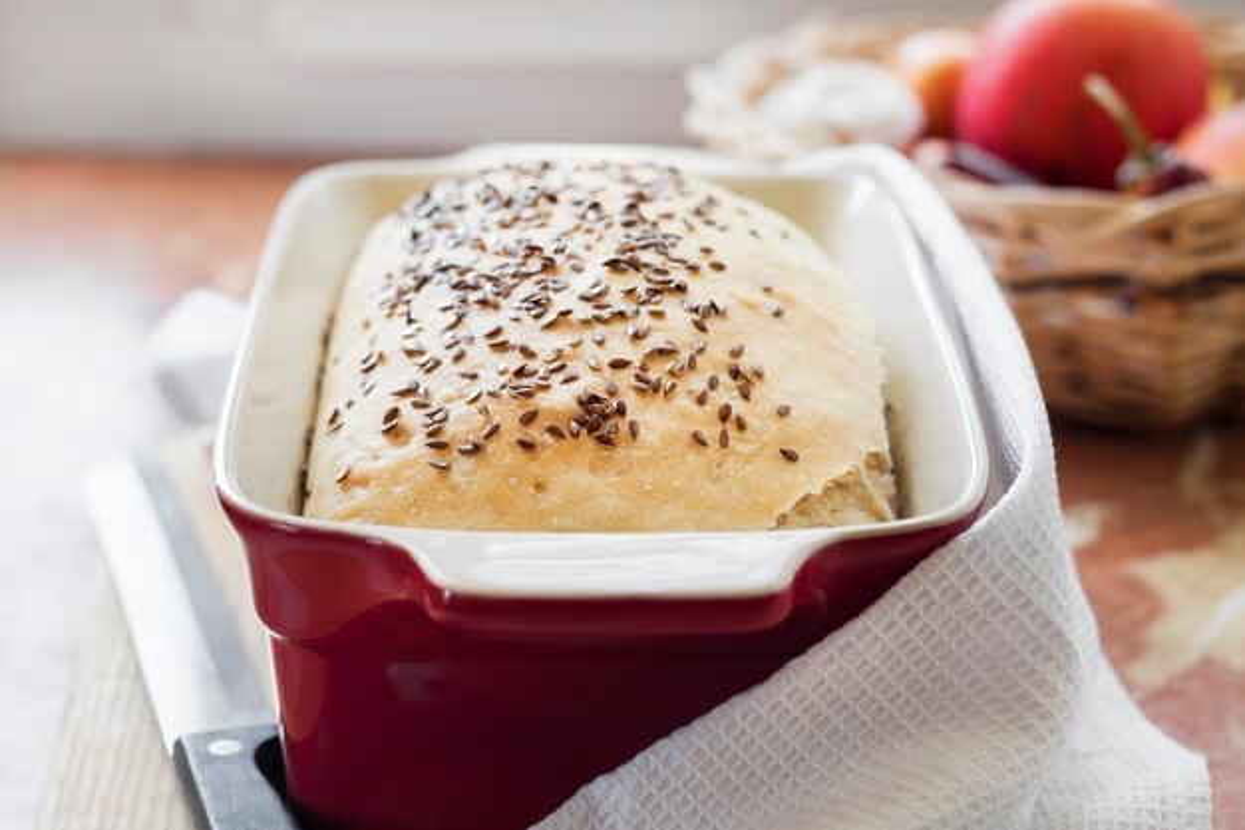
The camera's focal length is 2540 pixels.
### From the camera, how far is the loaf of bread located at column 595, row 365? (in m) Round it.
I'd estimate 0.49 m.

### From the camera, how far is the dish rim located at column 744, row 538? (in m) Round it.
I'd estimate 0.42 m.

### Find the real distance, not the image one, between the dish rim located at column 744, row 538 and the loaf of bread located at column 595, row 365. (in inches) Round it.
I'd say 3 in.

